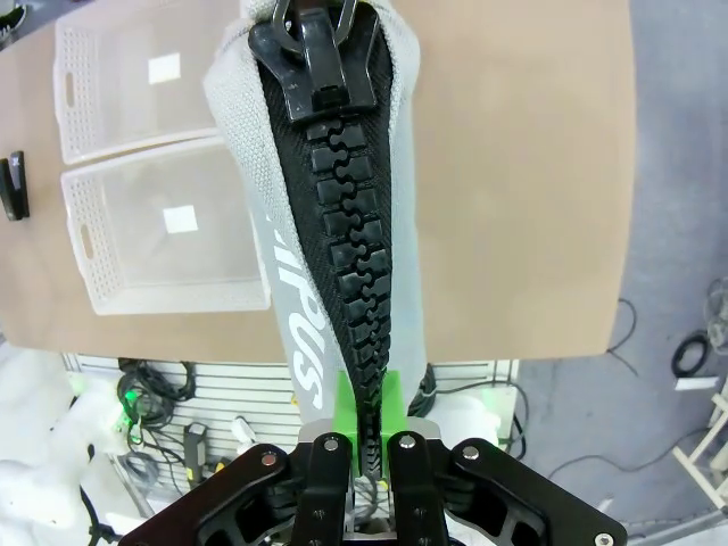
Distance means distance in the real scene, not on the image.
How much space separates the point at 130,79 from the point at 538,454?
2.057m

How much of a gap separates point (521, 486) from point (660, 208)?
1.648 m

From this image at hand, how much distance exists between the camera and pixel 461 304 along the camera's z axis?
55.3 cm

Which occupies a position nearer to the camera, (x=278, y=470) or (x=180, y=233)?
(x=278, y=470)

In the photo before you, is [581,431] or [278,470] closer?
[278,470]

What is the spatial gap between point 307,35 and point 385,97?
2.4 centimetres

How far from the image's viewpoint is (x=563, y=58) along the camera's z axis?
421 millimetres

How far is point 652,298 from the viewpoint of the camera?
4.646 ft

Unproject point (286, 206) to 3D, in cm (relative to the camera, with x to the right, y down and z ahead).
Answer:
(-1.9, -1.7, 9.5)

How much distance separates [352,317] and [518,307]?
1.624ft

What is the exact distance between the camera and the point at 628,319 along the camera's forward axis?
1457 mm

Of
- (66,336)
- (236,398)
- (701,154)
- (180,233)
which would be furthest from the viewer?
(701,154)

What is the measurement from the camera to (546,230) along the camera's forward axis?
19.90 inches

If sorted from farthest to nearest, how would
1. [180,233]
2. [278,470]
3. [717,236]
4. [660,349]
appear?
[660,349]
[717,236]
[180,233]
[278,470]

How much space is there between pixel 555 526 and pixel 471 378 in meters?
0.697

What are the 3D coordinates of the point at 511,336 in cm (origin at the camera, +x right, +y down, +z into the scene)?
(20.9, 8.2, 56.6)

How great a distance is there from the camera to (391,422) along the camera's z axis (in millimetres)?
114

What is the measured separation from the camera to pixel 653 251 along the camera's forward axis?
1.345m

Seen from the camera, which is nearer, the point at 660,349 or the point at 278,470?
the point at 278,470

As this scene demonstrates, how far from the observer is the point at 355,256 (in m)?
0.098

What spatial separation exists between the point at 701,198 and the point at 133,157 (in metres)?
1.830

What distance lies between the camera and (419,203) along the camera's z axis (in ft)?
1.665

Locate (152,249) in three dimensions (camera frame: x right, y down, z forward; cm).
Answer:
(-31.3, -4.3, 55.5)
